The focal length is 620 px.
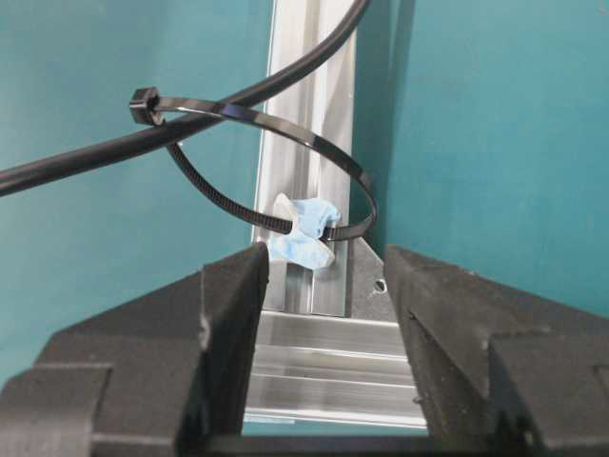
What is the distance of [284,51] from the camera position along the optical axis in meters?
0.235

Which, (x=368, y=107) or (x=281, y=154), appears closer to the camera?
(x=281, y=154)

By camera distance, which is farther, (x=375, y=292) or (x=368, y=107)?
(x=368, y=107)

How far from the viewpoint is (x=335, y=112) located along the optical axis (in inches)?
8.59

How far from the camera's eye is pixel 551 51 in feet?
0.878

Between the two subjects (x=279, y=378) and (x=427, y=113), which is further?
(x=427, y=113)

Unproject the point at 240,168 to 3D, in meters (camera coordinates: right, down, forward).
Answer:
(-0.022, -0.026, 0.228)

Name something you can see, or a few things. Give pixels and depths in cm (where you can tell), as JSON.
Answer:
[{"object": "wire", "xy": [106, 153]}, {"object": "blue tape scrap", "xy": [304, 229], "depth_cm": 18.4}]

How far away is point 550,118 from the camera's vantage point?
25.6cm

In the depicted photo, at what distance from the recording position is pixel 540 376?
2.93 inches

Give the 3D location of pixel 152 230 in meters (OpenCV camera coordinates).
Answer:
(-0.052, -0.002, 0.216)

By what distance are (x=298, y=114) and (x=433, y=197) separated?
0.061 metres

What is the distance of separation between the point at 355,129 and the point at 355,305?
0.080 meters

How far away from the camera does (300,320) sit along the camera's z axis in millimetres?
186

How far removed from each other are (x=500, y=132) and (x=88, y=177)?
0.161 m

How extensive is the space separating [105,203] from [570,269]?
0.173 meters

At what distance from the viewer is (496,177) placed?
24.3 centimetres

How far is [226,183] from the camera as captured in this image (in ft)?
0.741
